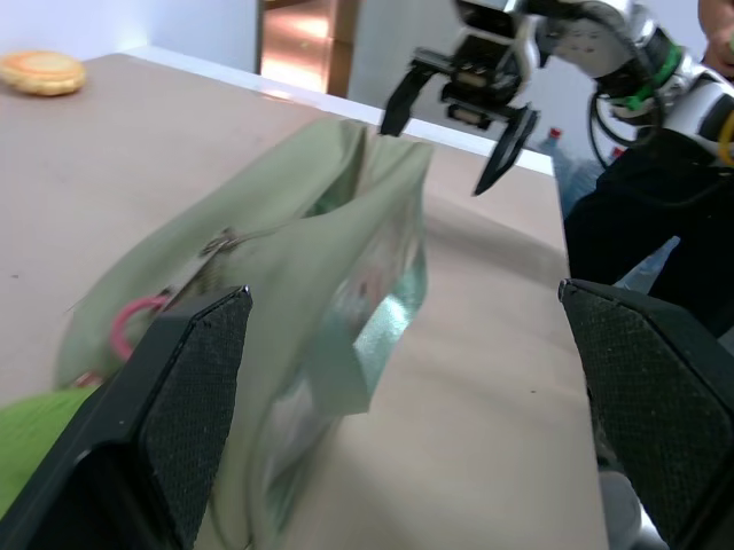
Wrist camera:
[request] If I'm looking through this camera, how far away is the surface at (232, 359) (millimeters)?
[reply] It's roughly 91 mm from the lens.
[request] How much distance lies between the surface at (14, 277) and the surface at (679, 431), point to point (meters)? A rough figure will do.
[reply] Best guess: 0.39 m.
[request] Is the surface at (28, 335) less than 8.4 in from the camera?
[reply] Nope.
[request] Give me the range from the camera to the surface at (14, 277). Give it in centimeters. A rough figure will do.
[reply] Roughly 32 cm.
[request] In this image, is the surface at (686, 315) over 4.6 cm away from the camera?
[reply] Yep.
